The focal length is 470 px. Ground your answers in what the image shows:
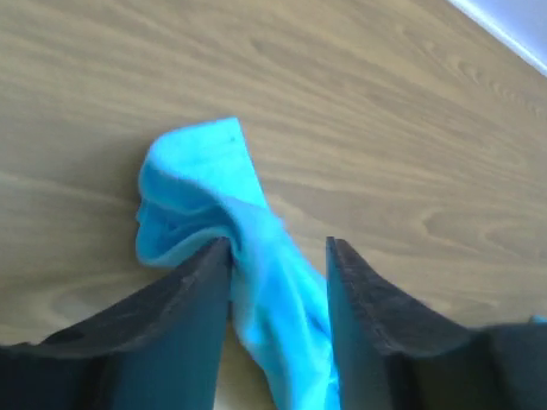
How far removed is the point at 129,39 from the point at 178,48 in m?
0.03

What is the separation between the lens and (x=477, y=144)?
47.5cm

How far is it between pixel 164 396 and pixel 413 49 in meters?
0.41

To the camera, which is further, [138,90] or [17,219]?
[138,90]

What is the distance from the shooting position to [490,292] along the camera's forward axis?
0.47 m

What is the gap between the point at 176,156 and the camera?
0.815ft

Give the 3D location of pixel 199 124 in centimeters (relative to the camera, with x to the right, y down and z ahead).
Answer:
(-4.3, -4.8, 27.5)

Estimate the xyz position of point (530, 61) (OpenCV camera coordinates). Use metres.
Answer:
(0.335, -0.187, 0.582)

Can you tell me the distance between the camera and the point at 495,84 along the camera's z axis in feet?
1.67

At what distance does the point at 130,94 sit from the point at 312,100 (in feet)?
0.44

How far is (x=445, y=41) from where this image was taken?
453mm

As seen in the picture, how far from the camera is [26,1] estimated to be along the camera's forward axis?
0.22 m

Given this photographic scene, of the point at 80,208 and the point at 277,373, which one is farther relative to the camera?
the point at 277,373

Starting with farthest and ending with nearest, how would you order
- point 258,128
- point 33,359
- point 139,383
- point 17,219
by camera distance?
point 258,128 > point 17,219 > point 139,383 > point 33,359

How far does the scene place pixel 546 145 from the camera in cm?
58.7

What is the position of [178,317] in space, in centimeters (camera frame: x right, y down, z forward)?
(-1.7, 2.1, 8.6)

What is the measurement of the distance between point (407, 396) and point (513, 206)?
0.53 metres

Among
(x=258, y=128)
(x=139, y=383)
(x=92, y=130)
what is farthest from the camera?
(x=258, y=128)

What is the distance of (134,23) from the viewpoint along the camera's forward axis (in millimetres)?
256

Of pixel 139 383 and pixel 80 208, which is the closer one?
pixel 139 383

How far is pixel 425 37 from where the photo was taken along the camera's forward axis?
0.43m

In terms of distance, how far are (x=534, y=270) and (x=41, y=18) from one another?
54.9 centimetres

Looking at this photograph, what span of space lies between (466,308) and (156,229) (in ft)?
1.07
